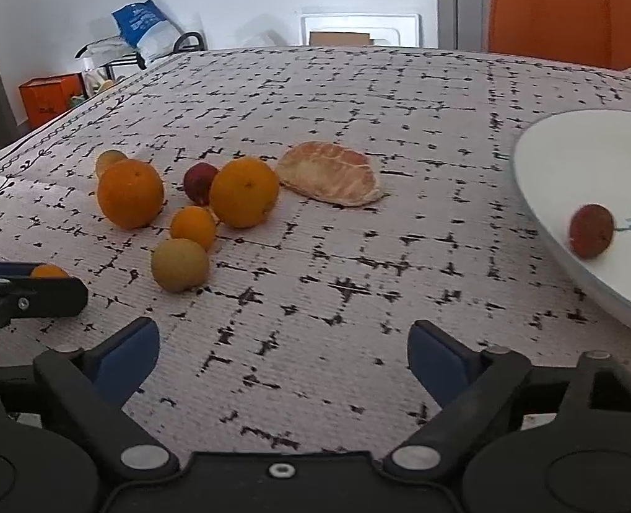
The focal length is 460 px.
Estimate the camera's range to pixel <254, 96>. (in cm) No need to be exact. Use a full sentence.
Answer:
Pixel <254, 96> has a depth from the camera of 41 centimeters.
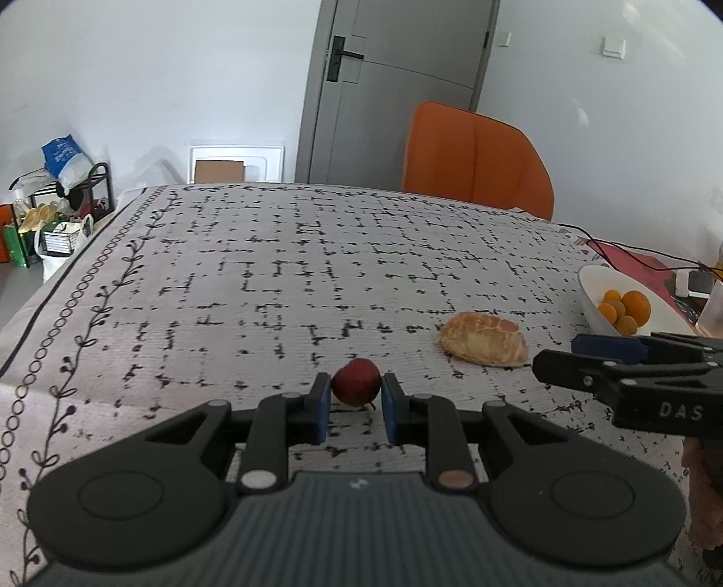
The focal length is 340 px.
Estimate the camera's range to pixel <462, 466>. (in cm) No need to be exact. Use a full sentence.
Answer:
Pixel <462, 466> has a depth from the camera of 6 centimeters.
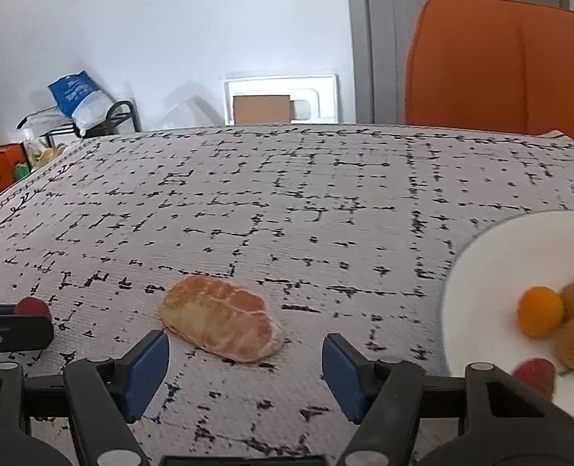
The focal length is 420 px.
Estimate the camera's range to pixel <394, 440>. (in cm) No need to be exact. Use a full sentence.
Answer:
Pixel <394, 440> has a depth from the camera of 6 centimeters.
